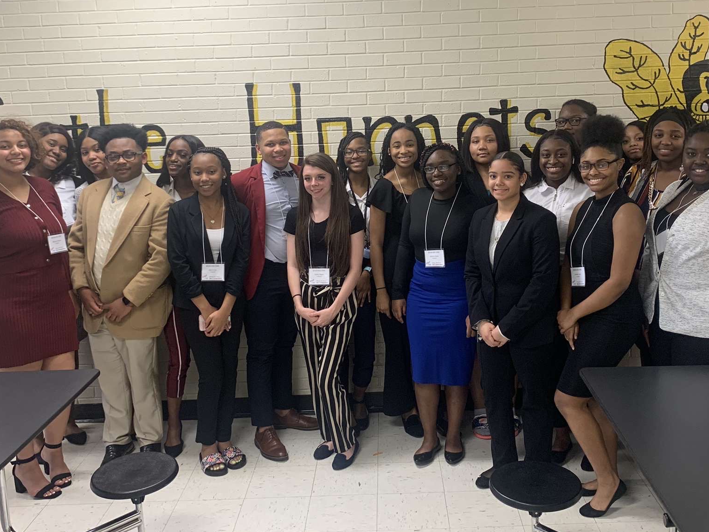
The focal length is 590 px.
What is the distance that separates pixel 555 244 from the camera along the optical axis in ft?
8.27

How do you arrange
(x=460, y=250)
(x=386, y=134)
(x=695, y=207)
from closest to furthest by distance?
(x=695, y=207) < (x=460, y=250) < (x=386, y=134)

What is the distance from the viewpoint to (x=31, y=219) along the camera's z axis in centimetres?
287

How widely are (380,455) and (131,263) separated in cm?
166

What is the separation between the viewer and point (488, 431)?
10.9ft

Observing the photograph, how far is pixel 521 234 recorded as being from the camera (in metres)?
2.52

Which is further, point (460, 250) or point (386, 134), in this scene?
point (386, 134)

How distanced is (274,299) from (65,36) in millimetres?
2069

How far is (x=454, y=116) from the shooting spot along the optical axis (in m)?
3.51

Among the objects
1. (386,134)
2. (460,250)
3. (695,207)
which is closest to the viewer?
(695,207)

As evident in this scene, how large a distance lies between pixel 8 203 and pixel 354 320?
1.78 metres

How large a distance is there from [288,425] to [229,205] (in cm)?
139

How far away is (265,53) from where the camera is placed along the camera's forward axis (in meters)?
3.50

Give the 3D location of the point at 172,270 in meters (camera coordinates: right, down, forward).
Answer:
(-0.92, 0.02, 3.06)

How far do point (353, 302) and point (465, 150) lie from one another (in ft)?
3.30

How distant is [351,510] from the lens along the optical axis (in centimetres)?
281

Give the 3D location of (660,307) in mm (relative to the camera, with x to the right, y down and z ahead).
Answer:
(1247, 165, 2382)

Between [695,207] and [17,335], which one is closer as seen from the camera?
[695,207]

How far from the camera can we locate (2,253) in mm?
2822

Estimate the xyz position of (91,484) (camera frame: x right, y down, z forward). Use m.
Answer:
(-0.94, 0.78, 2.24)

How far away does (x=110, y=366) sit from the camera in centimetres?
329

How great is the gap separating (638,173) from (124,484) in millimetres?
2746
